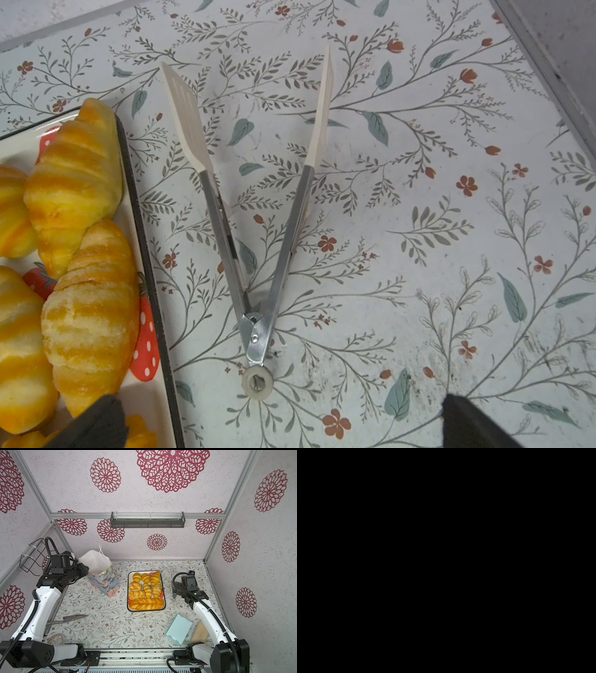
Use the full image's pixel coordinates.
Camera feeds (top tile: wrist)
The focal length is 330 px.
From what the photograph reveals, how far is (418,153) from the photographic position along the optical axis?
303mm

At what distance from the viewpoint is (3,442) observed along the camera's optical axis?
249mm

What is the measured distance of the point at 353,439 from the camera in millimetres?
240

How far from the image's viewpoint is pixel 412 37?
342mm

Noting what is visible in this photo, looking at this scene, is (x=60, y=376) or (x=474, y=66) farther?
(x=474, y=66)

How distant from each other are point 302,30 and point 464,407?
361 millimetres

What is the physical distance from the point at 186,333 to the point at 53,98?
0.289m

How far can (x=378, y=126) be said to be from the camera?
0.314 meters

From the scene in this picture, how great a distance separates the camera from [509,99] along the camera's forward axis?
0.312 meters

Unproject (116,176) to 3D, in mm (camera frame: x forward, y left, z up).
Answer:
(291, 163, 39)

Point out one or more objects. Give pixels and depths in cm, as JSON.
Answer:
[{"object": "bread", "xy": [81, 182], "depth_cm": 26.2}]

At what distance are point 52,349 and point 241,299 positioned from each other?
0.139 meters

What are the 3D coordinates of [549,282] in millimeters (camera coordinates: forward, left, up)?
(263, -193, -43)

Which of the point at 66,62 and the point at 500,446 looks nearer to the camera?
the point at 500,446

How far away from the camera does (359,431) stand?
0.241 meters

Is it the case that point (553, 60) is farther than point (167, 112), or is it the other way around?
point (553, 60)

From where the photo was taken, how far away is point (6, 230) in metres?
0.274

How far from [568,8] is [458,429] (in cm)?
42.2
